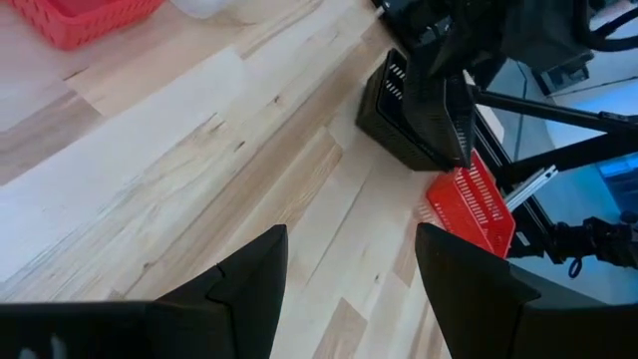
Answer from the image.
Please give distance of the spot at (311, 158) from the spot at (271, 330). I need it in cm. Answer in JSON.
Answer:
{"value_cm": 29.2}
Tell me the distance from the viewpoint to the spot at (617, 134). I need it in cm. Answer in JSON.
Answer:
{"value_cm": 53.4}
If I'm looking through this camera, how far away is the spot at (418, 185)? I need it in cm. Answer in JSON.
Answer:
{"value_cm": 49.2}
